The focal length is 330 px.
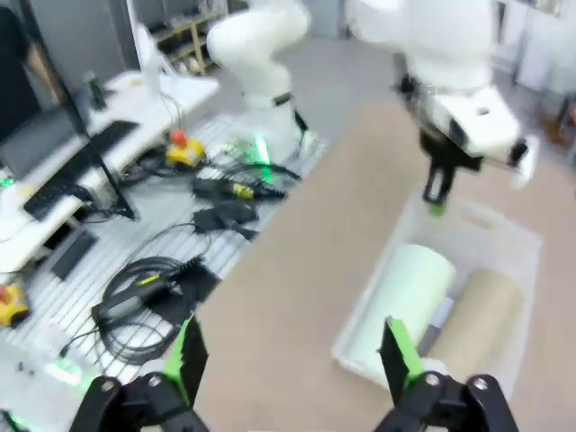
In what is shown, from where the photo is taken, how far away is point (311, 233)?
51.5cm

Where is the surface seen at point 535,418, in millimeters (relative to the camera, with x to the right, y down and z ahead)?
(331, 257, 291)

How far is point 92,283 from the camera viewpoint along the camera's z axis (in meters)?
0.637

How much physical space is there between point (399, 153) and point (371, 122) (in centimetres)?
12.1

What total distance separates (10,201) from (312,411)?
1.015 metres

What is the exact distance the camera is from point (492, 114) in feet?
0.849

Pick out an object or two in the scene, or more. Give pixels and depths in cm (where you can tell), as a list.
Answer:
- basket (481,230): 43.8 cm
- keyboard (91,162)

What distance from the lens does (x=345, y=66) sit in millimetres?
2864

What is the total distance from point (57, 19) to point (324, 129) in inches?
84.53

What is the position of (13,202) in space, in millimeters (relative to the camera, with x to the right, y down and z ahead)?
(-829, -78, 733)

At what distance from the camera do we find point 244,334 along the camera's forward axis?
0.414 m

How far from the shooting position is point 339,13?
3.226 metres

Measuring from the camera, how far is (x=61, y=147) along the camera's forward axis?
883 mm

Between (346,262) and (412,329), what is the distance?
0.171 meters

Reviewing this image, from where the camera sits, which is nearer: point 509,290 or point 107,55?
point 509,290

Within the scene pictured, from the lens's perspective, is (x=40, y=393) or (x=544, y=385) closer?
(x=544, y=385)

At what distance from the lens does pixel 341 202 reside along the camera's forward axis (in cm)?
55.6

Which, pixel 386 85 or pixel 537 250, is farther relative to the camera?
pixel 386 85
